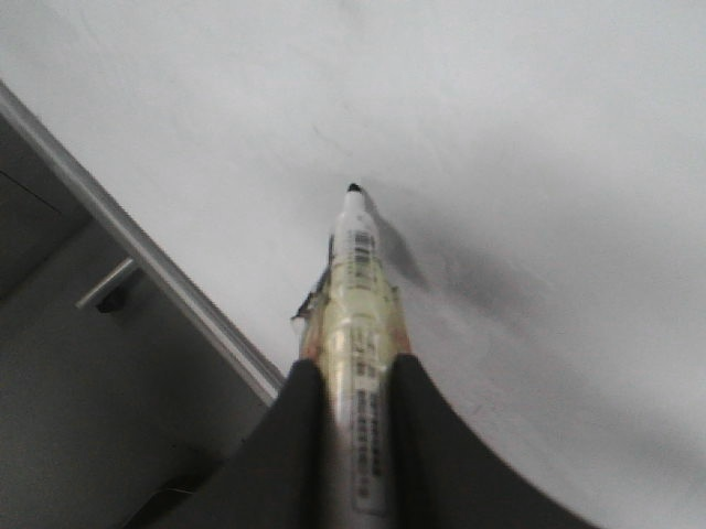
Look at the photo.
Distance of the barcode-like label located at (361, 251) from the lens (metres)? Relative to the camera, the barcode-like label located at (361, 251) sits at a depth of 0.137 metres.
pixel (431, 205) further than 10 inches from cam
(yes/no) no
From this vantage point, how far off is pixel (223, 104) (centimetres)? Pixel (223, 104) lies at roughly 20.5 centimetres from the camera.
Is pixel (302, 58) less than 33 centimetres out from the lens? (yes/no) yes
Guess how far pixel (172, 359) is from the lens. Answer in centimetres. The range from the camera to pixel (172, 359) is 115.8 centimetres.
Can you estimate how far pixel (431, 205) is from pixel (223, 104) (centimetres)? The Euclidean distance from pixel (223, 104) to pixel (431, 205) measures 9.5 centimetres.
